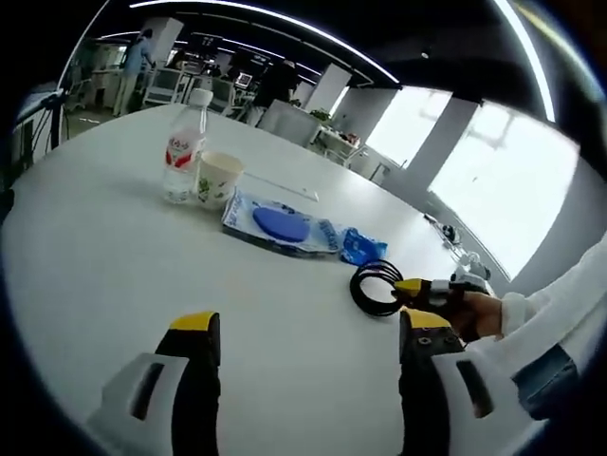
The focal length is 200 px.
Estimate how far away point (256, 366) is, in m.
0.157
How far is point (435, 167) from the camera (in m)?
2.386
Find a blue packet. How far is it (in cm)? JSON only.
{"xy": [361, 249], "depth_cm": 42.6}
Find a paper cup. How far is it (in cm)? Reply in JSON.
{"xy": [220, 170], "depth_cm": 25.1}
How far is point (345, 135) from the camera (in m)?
3.549
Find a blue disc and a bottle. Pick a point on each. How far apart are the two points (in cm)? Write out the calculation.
Blue disc: at (285, 227), depth ≈ 34.8 cm
Bottle: at (188, 135), depth ≈ 21.2 cm
Difference in the image plane ≈ 17.3 cm
Depth difference = 34.8 − 21.2 = 13.6 cm
Distance = √(difference in the image plane² + depth difference²) = √(17.3² + 13.6²) = 22.0 cm
